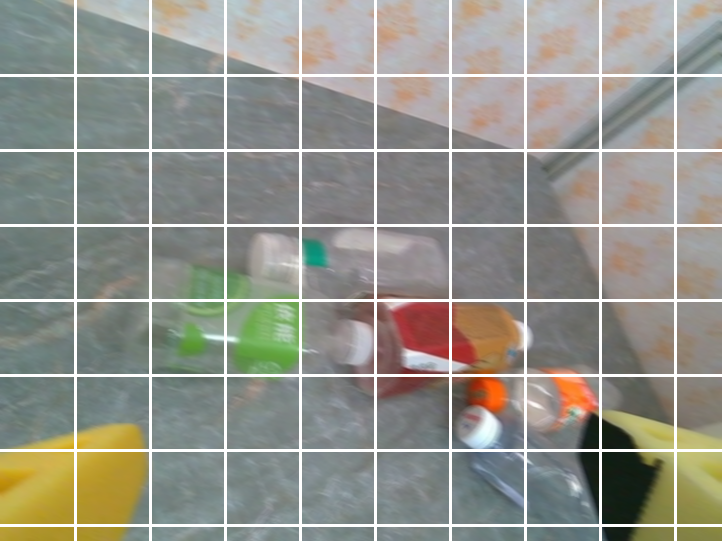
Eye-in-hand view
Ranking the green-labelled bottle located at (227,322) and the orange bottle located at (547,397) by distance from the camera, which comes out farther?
The orange bottle, it's more distant.
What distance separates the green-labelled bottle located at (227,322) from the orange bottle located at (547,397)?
About 29.1 cm.
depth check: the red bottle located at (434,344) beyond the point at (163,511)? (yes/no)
Yes.
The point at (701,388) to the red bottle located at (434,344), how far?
That's roughly 49.5 cm.
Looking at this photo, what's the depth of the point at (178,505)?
Depth: 24.9 cm.
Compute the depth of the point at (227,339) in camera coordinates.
25.3 cm from the camera.
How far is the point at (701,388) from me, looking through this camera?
58.7 cm, roughly.
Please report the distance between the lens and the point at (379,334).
Roughly 31.9 cm.
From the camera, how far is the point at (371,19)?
I'd estimate 46.4 cm.
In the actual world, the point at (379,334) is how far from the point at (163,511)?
Roughly 17.0 cm.
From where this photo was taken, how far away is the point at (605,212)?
Somewhere near 70.9 cm.
